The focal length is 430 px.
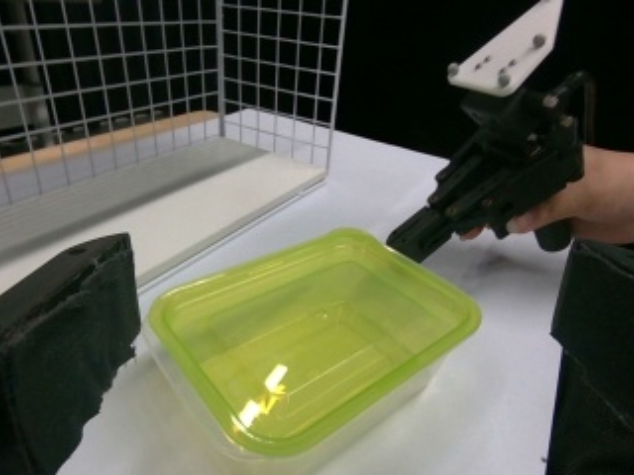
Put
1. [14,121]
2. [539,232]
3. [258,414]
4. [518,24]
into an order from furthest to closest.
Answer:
[14,121]
[539,232]
[518,24]
[258,414]

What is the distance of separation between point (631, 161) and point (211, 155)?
0.382 meters

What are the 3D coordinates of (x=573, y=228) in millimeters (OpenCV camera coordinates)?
(197, -7, 334)

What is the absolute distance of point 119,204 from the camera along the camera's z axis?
1.192ft

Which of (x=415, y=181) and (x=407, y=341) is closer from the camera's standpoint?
(x=407, y=341)

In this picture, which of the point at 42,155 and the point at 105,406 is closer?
the point at 105,406

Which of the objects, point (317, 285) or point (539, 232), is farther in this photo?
point (539, 232)

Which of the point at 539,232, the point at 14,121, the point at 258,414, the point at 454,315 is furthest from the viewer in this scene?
the point at 14,121

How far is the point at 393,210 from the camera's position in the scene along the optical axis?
1.431 feet

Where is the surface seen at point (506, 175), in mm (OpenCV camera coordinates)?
(121, -40, 279)

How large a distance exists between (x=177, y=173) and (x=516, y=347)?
1.109ft

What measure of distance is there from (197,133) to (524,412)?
19.12 inches

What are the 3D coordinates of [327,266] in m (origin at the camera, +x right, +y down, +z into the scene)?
(0.007, 0.018, 0.277)

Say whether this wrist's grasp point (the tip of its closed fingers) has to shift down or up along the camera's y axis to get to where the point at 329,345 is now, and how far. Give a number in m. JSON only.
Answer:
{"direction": "down", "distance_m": 0.056}

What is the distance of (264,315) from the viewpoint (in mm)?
257

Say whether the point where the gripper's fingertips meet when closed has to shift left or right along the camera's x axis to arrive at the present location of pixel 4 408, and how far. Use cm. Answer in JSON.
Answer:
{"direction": "left", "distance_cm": 4.7}

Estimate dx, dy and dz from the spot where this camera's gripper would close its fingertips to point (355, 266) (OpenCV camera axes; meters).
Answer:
(0.018, 0.011, 0.167)

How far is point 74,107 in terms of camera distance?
1.551 ft

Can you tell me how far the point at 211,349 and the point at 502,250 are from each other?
27.8 cm

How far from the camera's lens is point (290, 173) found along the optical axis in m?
0.454

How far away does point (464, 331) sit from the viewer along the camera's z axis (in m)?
0.219

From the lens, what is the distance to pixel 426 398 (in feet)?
0.784

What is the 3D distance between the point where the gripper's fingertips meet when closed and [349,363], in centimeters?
14.5

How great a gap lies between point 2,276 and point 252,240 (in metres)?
0.176

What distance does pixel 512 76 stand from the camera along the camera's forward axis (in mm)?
246

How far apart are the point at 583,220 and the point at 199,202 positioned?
1.015 ft

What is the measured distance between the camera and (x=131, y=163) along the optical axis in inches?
17.36
